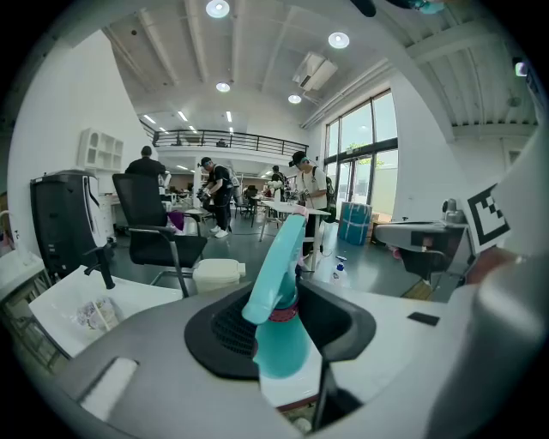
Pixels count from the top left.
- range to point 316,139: 518.3 cm
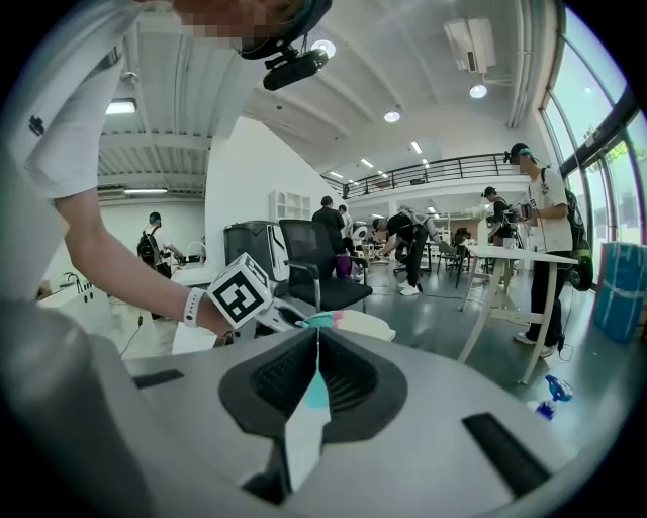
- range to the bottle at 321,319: 24.0 cm
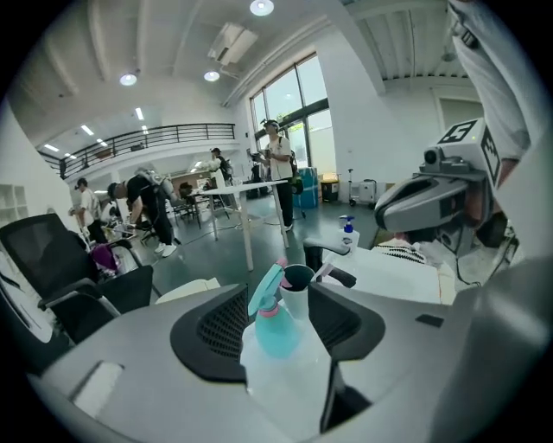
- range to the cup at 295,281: 28.4 cm
